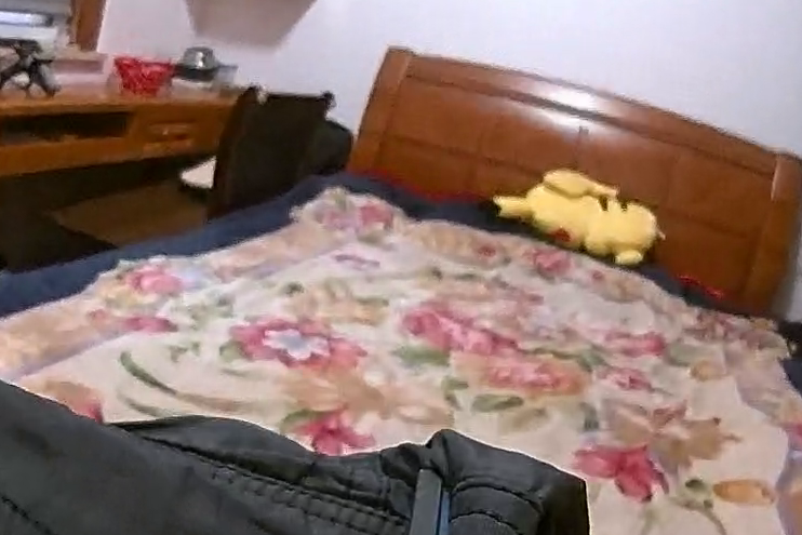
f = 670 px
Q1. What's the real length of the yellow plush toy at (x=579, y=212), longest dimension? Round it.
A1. roughly 39cm

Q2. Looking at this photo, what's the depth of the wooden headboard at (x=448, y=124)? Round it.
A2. roughly 213cm

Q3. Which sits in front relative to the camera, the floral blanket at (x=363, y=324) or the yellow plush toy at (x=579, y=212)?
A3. the floral blanket

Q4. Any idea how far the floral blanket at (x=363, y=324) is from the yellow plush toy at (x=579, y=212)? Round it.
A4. roughly 93cm

